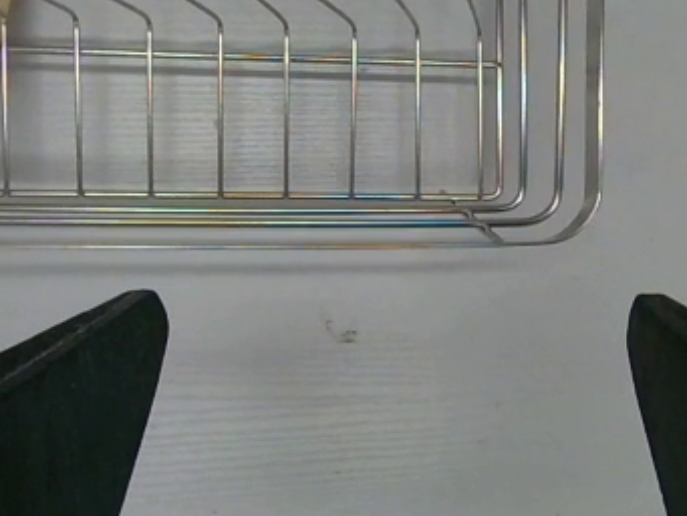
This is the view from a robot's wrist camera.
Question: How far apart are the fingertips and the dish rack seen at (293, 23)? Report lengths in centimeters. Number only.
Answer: 26.1

